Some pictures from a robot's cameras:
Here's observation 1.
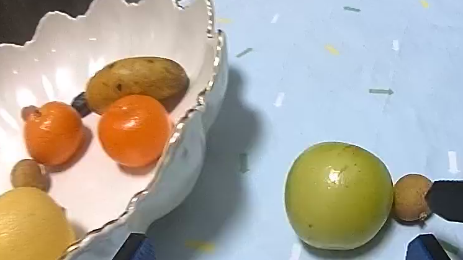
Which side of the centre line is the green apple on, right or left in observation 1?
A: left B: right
B
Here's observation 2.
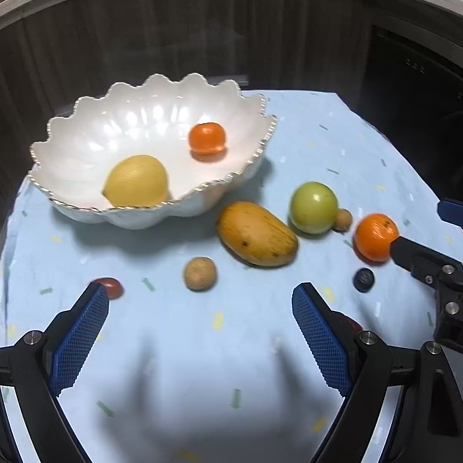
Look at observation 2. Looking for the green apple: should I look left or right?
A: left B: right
B
